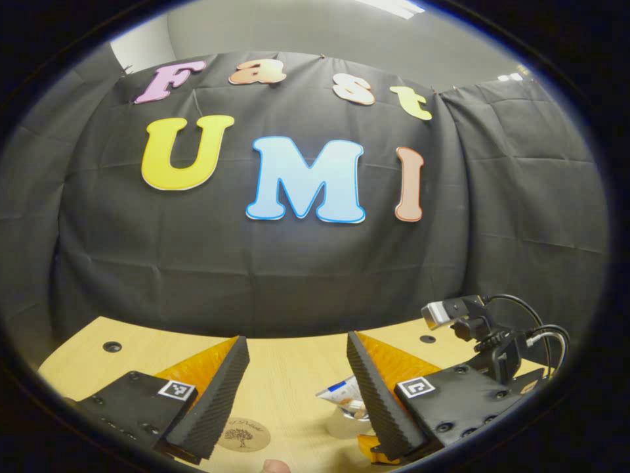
Input: What is the distance between the camera and point (x=295, y=157)? Report lengths in mm. Digits only.
Output: 692
Input: Can you measure point (x=295, y=157) to point (x=166, y=125)? Report lengths in mm. Digits only.
Output: 539
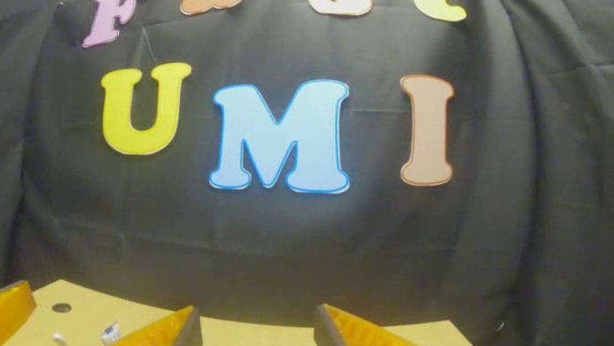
Input: What is the distance between the camera and point (x=133, y=150)? Report lengths in mm. Digits only.
Output: 742
Input: Can you measure point (x=70, y=20) to point (x=133, y=150)? Report lengths in mm. Digits only.
Output: 876
